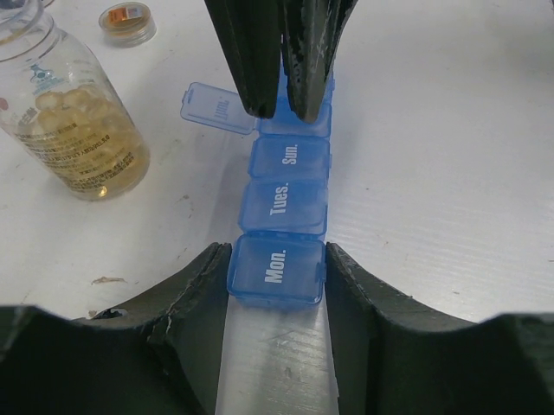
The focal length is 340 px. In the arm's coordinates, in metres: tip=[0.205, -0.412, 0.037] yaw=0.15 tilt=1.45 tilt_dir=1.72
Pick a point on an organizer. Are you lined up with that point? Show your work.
Organizer: at (278, 259)
Going straight down, the gripper lands at: (277, 251)
Offset right in the image ~ 0.000 m
Offset up in the image ~ -0.006 m
Image right, in the arm's axes = (cos(yaw), sin(yaw)) = (cos(0.15), sin(0.15)) = (0.989, 0.149)
Image up, in the arm's axes = (-sin(yaw), cos(yaw)) = (-0.149, 0.989)
Move = offset right * image right + offset up * image up = 0.000 * (0.989, 0.149) + (-0.006) * (-0.149, 0.989) = (0.001, -0.006) m
Goal = tip + move = (0.205, -0.412) + (0.001, -0.006) = (0.206, -0.418) m
Length of the move = sqrt(0.001**2 + (-0.006)**2) = 0.006 m
Lined up (within 0.02 m)? 0.006 < 0.02, so yes
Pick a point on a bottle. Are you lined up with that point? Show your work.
Bottle: at (62, 108)
Going straight down, the gripper lands at: (277, 251)
Offset right in the image ~ -0.088 m
Offset up in the image ~ 0.046 m
Image right, in the arm's axes = (cos(yaw), sin(yaw)) = (cos(0.15), sin(0.15)) = (0.989, 0.149)
Image up, in the arm's axes = (-sin(yaw), cos(yaw)) = (-0.149, 0.989)
Move = offset right * image right + offset up * image up = -0.088 * (0.989, 0.149) + 0.046 * (-0.149, 0.989) = (-0.094, 0.032) m
Goal = tip + move = (0.205, -0.412) + (-0.094, 0.032) = (0.111, -0.380) m
Length of the move = sqrt((-0.094)**2 + 0.032**2) = 0.099 m
Lined up (within 0.02 m)? 0.099 >= 0.02, so no
